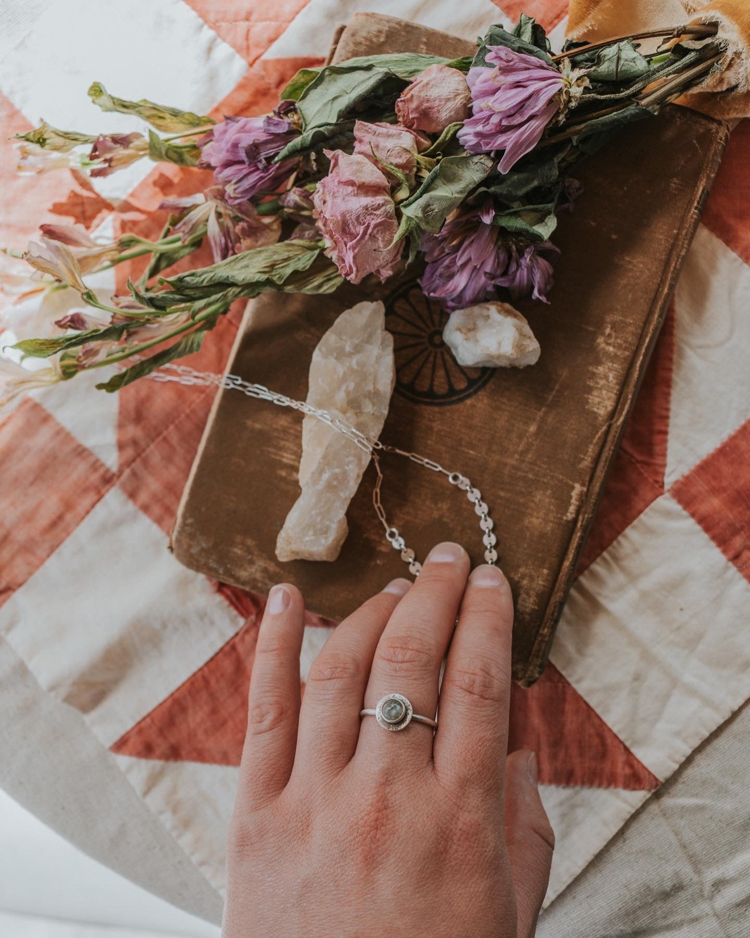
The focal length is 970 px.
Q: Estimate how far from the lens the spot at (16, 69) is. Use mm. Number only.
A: 384
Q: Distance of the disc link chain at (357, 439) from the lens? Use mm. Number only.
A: 320
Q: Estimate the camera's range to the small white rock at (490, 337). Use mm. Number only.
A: 310
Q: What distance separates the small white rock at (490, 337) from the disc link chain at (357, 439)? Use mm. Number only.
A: 54
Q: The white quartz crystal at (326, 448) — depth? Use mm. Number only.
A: 318
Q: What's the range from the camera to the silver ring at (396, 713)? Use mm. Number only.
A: 283
